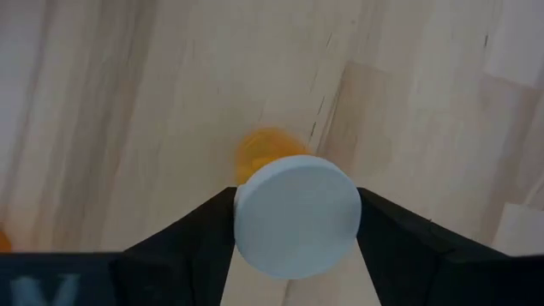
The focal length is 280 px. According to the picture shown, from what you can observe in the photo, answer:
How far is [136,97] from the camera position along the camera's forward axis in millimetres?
151

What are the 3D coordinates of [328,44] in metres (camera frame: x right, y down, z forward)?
(0.033, -0.064, 0.164)

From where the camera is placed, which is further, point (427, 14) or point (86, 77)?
point (427, 14)

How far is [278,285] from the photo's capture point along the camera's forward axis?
173mm

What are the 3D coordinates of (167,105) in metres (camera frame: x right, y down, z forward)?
(-0.058, -0.027, 0.154)

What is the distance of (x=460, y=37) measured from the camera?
0.175 meters

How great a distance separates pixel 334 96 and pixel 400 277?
115 millimetres

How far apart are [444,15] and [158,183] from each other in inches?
7.94

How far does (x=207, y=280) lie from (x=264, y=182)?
0.031 m

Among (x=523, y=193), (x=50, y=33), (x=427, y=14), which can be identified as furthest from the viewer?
(x=523, y=193)

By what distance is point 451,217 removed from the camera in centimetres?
18.7

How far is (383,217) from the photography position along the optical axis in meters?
0.082

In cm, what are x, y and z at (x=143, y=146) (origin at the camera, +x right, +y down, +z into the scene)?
(-7.2, -0.4, 15.4)

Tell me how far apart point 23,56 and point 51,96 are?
23 millimetres

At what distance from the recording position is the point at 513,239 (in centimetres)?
19.5

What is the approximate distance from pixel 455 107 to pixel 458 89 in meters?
0.012

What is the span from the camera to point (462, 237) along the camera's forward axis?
0.221 feet

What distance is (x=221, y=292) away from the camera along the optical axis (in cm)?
8.5

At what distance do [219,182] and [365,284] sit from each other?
0.386 ft

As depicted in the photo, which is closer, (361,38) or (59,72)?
(59,72)

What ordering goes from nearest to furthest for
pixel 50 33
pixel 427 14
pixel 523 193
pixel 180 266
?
pixel 180 266
pixel 50 33
pixel 427 14
pixel 523 193

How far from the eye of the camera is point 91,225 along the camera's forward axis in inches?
6.06

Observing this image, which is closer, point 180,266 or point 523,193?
point 180,266
